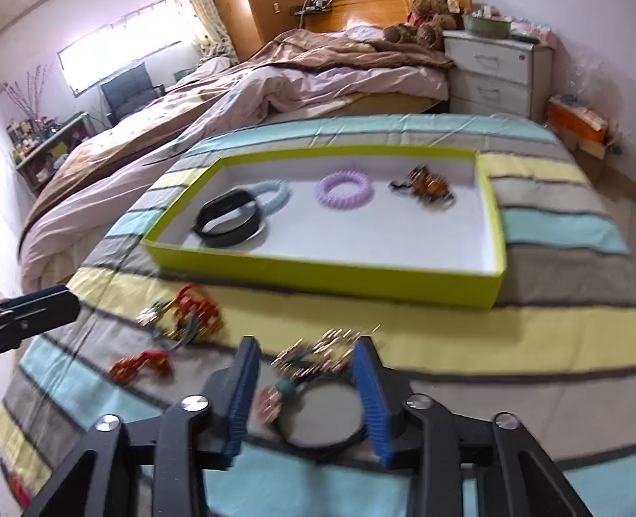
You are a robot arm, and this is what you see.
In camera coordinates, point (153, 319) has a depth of 0.201 m.
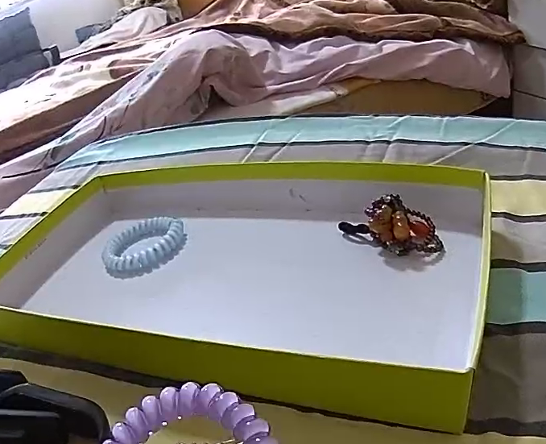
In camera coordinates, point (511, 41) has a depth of 1.120 m.
